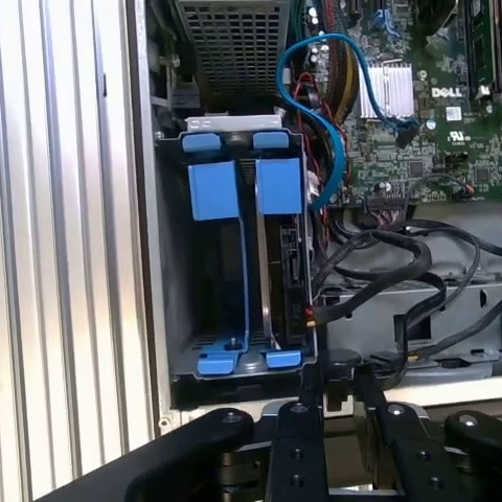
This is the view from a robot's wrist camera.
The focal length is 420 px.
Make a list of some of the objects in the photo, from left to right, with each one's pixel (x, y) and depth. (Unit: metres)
1. silver heat sink: [238, 44]; 0.227 m
2. black cable: [317, 129]; 0.262 m
3. black cable: [338, 52]; 0.271 m
4. black cable: [341, 234]; 0.341 m
5. black cable: [359, 238]; 0.341 m
6. blue cable: [379, 18]; 0.326 m
7. blue cable: [390, 29]; 0.338 m
8. silver heat sink: [391, 83]; 0.335 m
9. black cable: [411, 191]; 0.339 m
10. black cable: [418, 315]; 0.262 m
11. black cable: [420, 311]; 0.262 m

